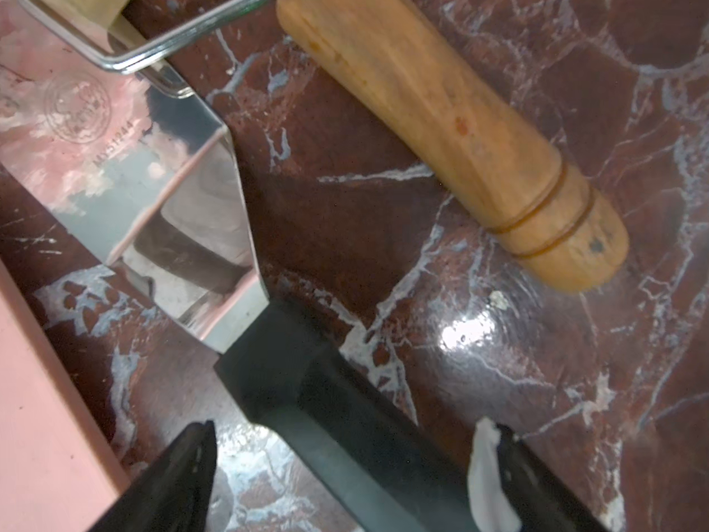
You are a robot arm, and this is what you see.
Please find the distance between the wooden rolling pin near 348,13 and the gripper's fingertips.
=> 10.0 centimeters
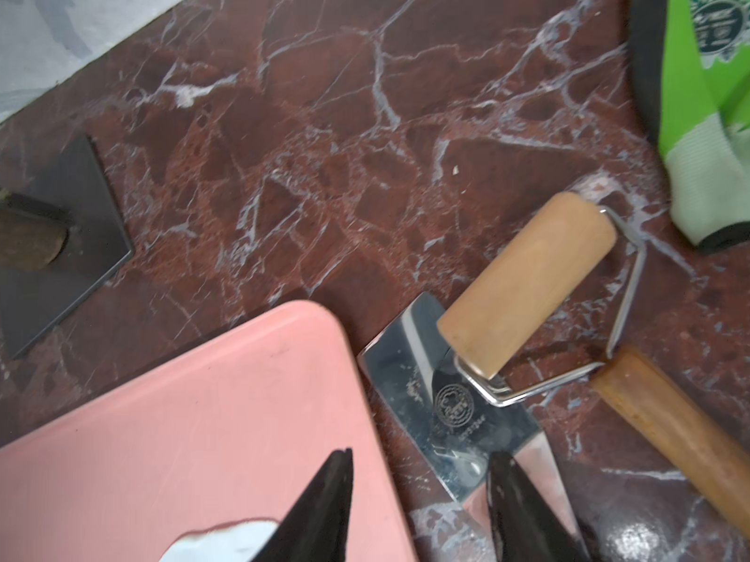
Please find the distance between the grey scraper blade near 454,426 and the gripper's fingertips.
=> 9.4 centimeters
